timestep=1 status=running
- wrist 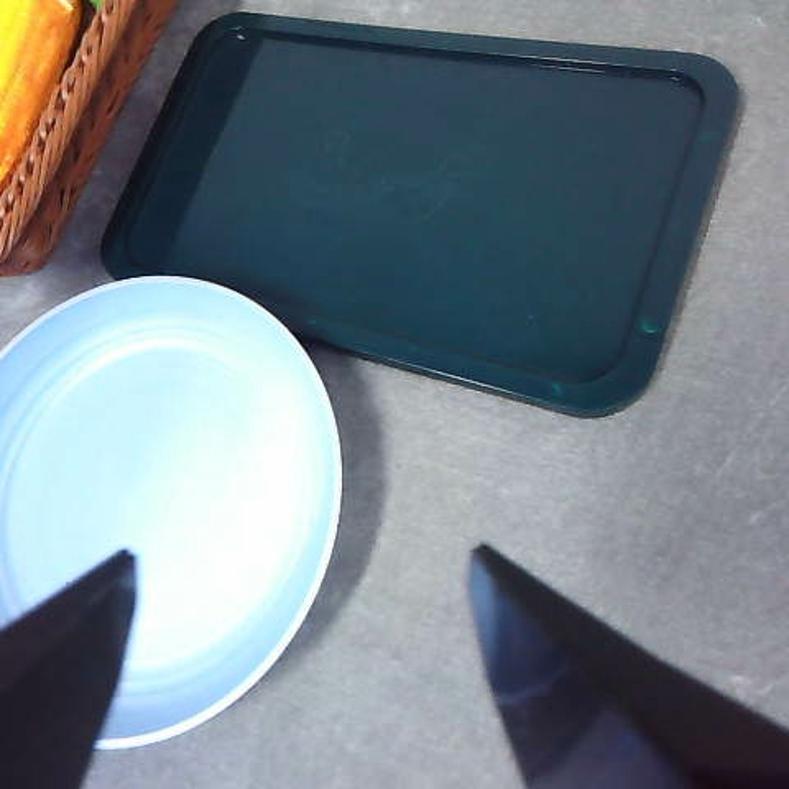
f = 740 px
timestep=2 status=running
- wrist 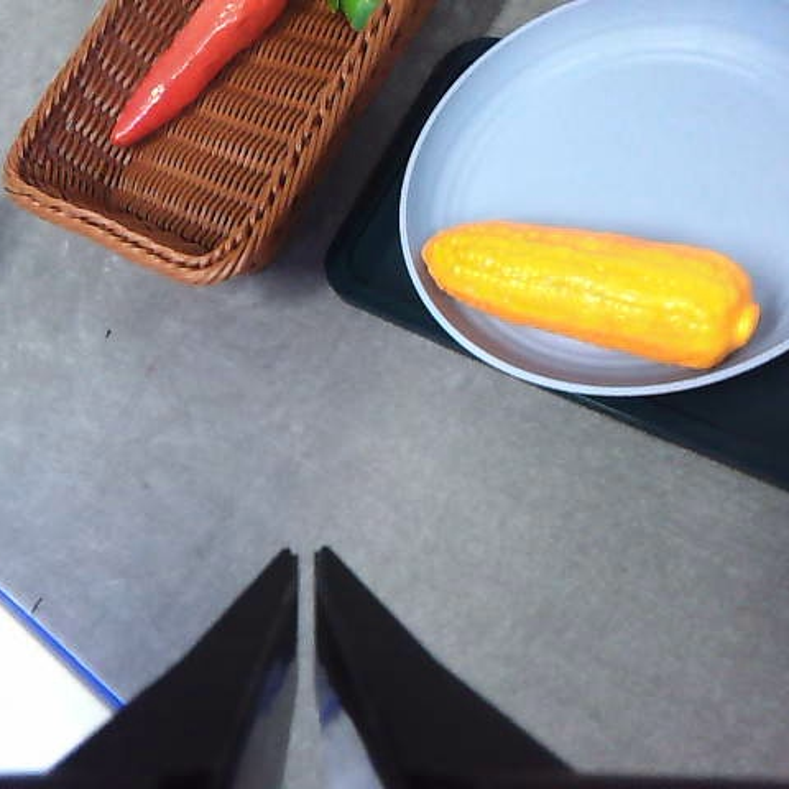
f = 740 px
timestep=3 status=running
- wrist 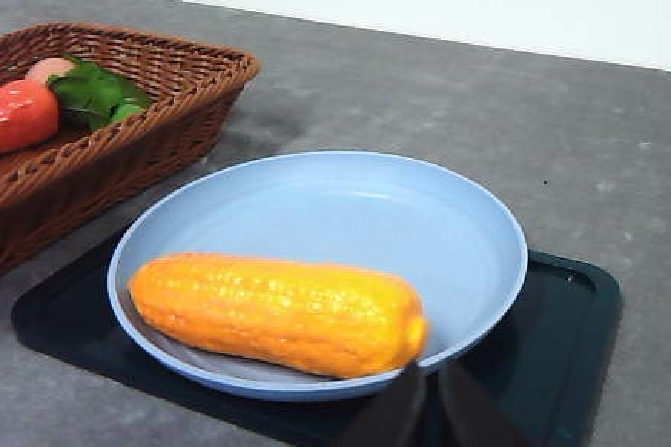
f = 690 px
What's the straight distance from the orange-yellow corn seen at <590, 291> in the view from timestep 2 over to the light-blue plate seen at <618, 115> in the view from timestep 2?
Approx. 0.117m.

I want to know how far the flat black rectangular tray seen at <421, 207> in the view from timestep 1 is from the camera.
Approx. 0.333m.

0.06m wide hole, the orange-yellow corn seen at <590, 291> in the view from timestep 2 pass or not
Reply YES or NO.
YES.

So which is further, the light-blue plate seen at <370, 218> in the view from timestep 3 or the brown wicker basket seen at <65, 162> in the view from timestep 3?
The light-blue plate.

